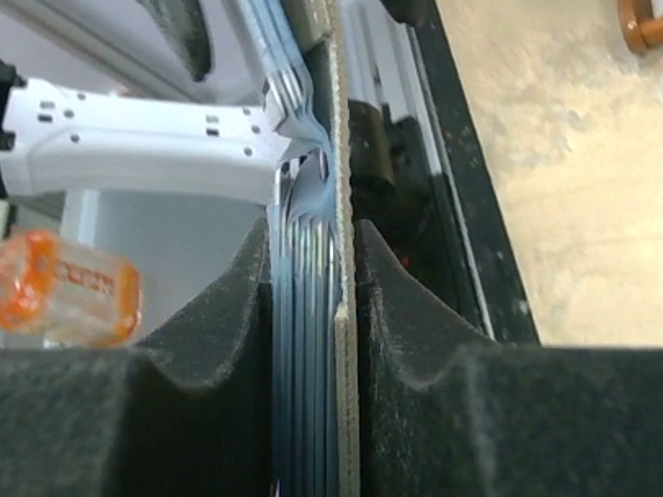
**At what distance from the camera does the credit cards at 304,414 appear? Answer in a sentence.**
It's about 3.6 inches away.

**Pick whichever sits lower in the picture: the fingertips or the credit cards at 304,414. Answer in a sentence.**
In the picture, the credit cards at 304,414 appears lower than the fingertips.

